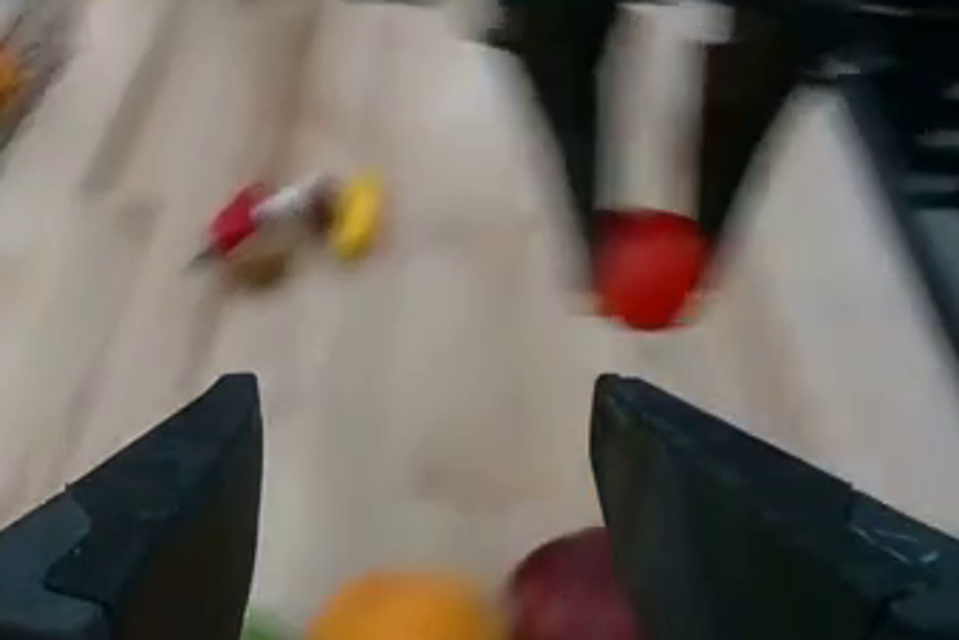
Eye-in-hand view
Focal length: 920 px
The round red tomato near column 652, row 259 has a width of 1 inch.
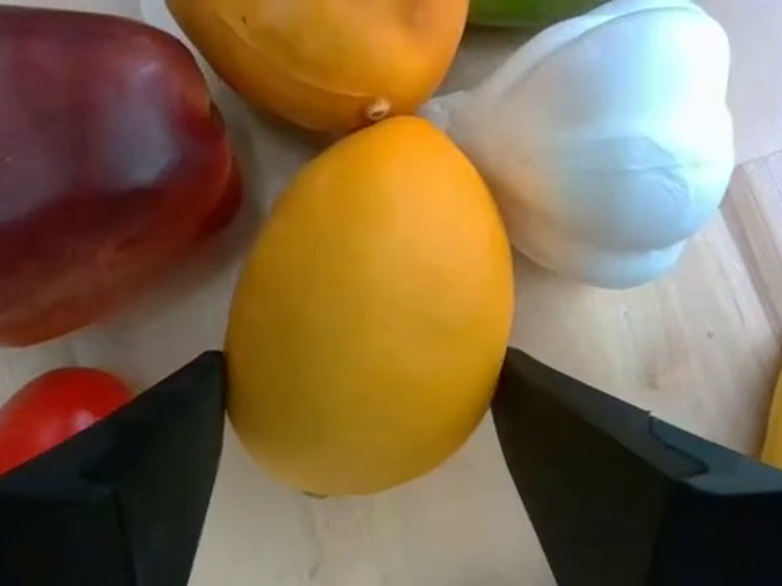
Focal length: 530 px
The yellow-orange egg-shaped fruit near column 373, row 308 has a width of 2 inches.
